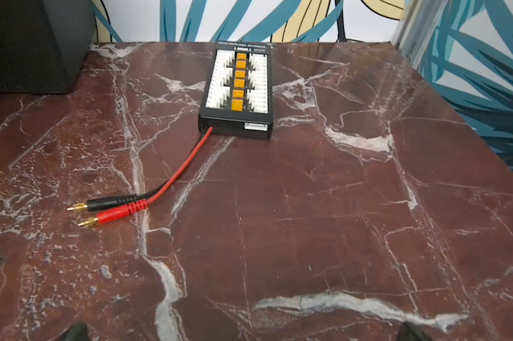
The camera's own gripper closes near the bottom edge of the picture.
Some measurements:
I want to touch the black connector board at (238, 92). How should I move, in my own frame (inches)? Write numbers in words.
zero inches left / zero inches up / nine inches forward
